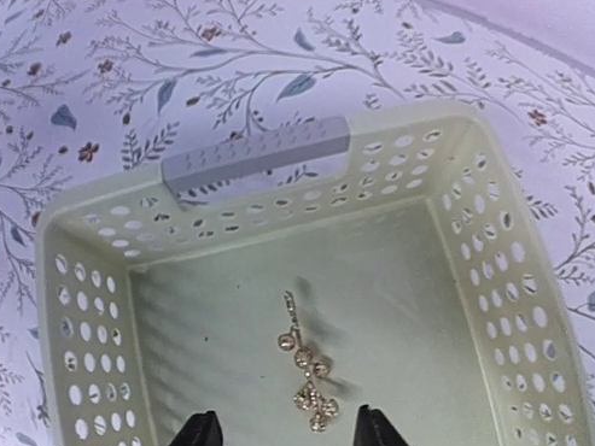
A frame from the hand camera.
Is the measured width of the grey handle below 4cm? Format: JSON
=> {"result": true}
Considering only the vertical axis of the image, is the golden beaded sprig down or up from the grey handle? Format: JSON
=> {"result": "down"}
